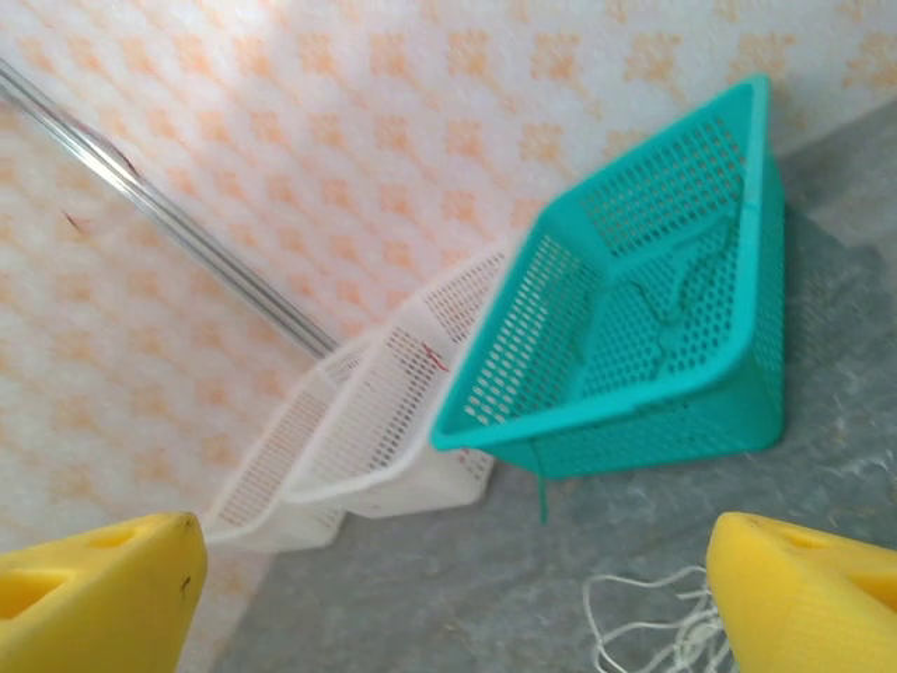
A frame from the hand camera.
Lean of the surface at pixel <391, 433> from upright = 13 degrees
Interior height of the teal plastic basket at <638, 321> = 4.0 inches
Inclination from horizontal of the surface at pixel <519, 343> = 78 degrees
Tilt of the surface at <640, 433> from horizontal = 75 degrees
